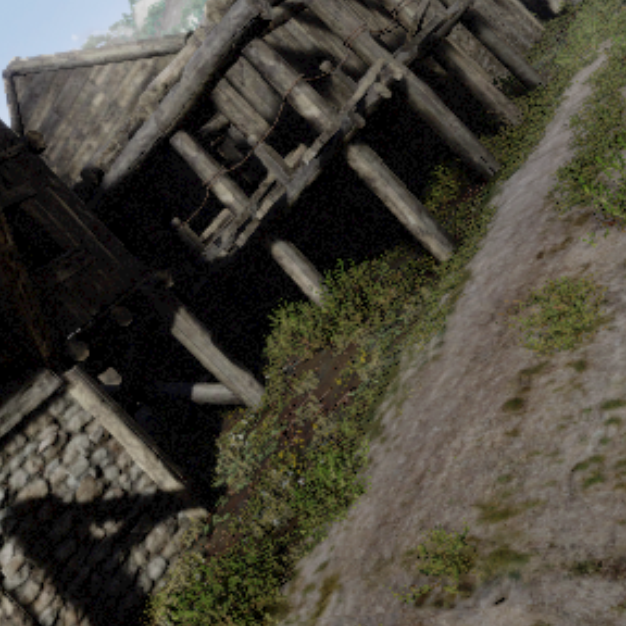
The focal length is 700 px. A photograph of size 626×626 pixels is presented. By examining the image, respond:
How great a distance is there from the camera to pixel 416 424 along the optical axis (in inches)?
261

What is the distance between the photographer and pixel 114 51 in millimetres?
13924

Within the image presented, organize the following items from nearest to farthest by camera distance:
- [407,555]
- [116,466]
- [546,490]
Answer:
[546,490]
[407,555]
[116,466]

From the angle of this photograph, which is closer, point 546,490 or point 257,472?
point 546,490

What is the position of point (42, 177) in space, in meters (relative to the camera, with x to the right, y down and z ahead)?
(-4.09, -2.09, 10.22)

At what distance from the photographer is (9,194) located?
963 cm

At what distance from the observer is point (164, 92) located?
11.8 m

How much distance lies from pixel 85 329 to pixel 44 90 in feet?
28.0

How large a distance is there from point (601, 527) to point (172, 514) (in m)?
6.23

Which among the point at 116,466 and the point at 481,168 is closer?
the point at 116,466

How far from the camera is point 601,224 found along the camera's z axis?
6.91m

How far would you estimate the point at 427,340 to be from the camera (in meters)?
7.90

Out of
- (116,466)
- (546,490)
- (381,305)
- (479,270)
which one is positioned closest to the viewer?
(546,490)

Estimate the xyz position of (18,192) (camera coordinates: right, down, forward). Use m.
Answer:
(-4.23, -1.77, 9.74)

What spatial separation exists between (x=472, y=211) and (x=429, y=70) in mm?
7682

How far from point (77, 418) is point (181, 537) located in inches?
78.8

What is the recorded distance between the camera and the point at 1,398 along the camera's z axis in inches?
326

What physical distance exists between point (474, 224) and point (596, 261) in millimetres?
3346

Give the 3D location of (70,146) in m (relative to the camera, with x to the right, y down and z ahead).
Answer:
(-5.85, -4.06, 16.23)

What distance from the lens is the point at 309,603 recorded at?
5.85 metres

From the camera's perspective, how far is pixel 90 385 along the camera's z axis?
911cm

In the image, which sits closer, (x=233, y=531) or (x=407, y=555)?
(x=407, y=555)

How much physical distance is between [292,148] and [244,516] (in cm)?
730
